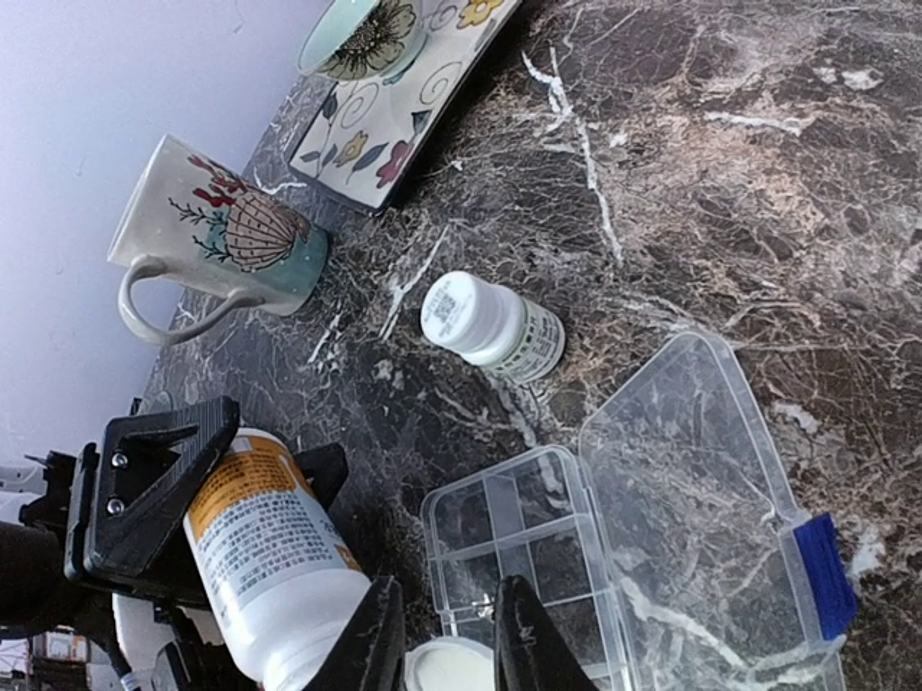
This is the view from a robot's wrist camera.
**Measured lengthwise in real life, which is shorter, the shell-patterned mug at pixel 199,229 or the small white-capped bottle at pixel 497,330?**
small white-capped bottle

**camera-relative depth of the small white-capped bottle at pixel 497,330 versus the floral tray at pixel 363,140: farther or closer?**
closer

**Which way must the shell-patterned mug move to reach the floral tray at pixel 363,140, left or right?**
right

**Which 3D move takes the white labelled pill bottle at pixel 283,579 to the small white-capped bottle at pixel 497,330, stated as camera left/right, up/down and forward/back distances? Measure in mm. Positive means right and up and forward.**
61, 69, 40

**If the robot picked up the floral tray at pixel 363,140, which way would it have to carry it in the image to reach the white labelled pill bottle at pixel 283,579, down or up?**
down

**in terms of distance from the camera, is the shell-patterned mug farther or closer than the small white-capped bottle at pixel 497,330?**
farther

